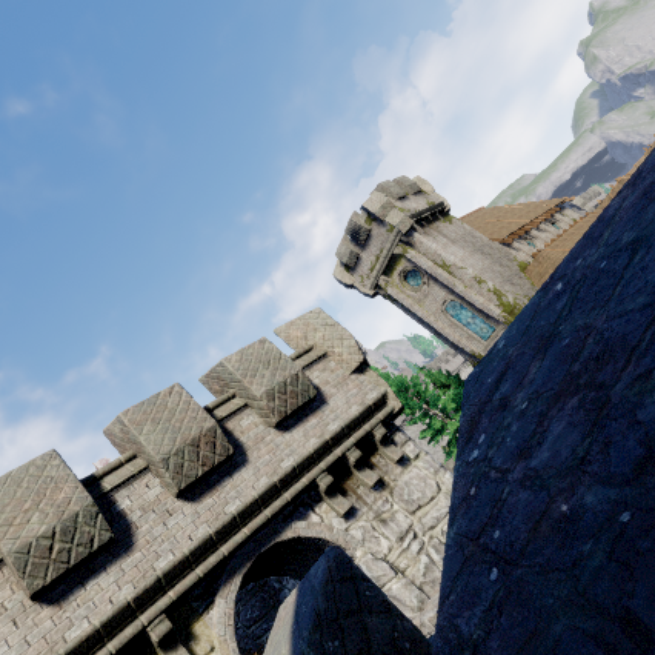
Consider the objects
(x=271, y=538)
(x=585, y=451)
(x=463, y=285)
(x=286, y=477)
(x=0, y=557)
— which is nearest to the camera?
(x=585, y=451)

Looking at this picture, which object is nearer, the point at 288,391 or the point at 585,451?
the point at 585,451

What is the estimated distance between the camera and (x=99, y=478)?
26.5 ft

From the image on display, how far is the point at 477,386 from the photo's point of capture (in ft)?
6.34

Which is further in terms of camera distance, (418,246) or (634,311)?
(418,246)

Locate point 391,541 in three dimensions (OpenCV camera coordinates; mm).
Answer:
(1216, 4224, 9625)

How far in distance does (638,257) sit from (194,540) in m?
8.11

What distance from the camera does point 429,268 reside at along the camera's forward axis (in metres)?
35.6

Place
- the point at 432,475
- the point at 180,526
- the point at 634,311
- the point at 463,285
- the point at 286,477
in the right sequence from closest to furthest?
the point at 634,311
the point at 180,526
the point at 286,477
the point at 432,475
the point at 463,285

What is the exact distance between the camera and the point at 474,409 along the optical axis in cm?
184

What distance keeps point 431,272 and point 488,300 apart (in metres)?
4.20

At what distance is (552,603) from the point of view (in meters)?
0.95

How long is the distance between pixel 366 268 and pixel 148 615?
110 feet

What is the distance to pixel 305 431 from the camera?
10258mm

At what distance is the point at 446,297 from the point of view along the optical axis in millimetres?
36149

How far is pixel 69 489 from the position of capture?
284 inches

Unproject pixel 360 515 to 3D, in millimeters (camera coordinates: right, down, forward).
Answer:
(630, 3795, 9803)

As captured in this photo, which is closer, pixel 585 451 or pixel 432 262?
pixel 585 451

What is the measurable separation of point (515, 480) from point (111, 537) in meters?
7.56

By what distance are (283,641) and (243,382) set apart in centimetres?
710

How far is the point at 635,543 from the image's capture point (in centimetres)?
84

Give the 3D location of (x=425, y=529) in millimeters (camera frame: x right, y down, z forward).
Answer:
(1949, 4143, 10096)

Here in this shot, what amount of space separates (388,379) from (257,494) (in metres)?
31.6
